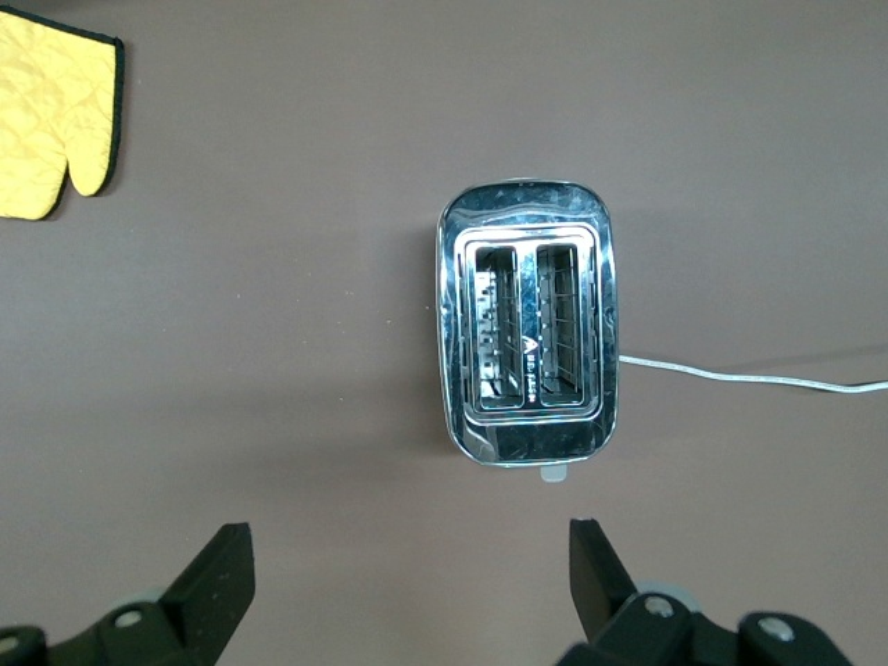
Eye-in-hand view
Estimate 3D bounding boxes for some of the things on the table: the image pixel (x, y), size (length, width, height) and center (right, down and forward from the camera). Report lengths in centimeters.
1. silver metal toaster: [526, 282]; [24.1, 15.0, 18.4]; [7.3, -1.2, 54.7] cm

